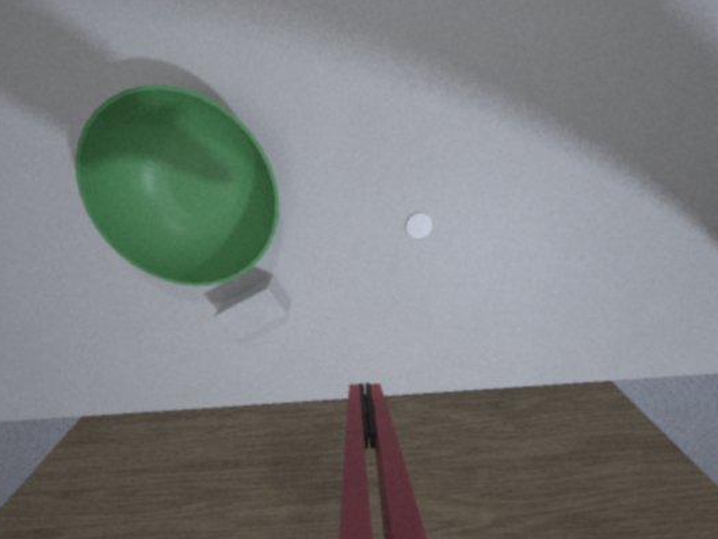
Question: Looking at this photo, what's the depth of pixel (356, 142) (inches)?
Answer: 11.7

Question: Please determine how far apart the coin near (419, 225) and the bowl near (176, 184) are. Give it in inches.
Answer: 8.7

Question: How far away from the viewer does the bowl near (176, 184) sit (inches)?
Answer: 11.9

